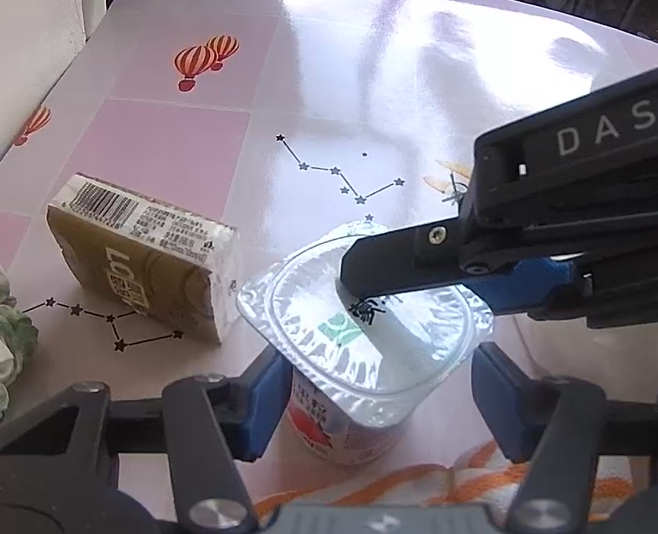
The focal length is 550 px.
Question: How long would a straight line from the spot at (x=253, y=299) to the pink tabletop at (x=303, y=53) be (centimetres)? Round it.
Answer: roughly 25 centimetres

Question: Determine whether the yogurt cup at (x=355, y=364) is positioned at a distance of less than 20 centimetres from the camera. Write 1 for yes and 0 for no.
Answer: 1

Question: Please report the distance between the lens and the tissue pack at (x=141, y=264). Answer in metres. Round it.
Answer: roughly 0.19 metres

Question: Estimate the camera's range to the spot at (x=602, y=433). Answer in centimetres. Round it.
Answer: roughly 8 centimetres

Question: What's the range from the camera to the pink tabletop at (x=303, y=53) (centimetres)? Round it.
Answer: roughly 35 centimetres

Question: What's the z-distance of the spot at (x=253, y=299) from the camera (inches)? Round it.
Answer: roughly 6 inches

